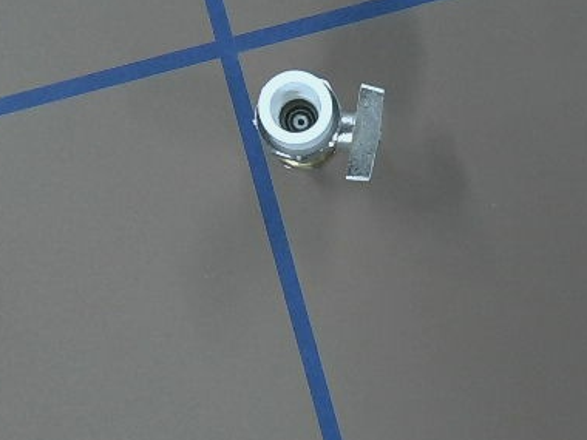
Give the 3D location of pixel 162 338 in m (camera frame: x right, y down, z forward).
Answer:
(-0.073, 0.067, 0.418)

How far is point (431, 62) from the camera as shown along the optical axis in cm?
41.0

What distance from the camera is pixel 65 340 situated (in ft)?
1.385

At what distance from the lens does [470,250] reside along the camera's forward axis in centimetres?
40.6

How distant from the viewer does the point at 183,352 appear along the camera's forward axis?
0.417 meters

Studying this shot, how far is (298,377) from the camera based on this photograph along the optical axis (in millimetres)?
412

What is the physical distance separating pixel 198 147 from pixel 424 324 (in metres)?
0.165

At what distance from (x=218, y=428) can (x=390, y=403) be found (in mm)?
97

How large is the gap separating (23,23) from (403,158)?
0.761 ft

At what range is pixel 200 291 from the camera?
41.7 centimetres

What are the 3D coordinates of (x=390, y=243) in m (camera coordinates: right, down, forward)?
(0.055, 0.013, 0.410)

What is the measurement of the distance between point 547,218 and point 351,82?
0.139 metres

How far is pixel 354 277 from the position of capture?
41.1 centimetres

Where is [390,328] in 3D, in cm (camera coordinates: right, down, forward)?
(5.5, 6.2, 40.9)

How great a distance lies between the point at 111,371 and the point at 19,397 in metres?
0.053

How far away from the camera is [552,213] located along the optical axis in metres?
0.403

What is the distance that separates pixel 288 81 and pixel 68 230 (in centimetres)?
17.4

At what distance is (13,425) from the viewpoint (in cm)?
42.4
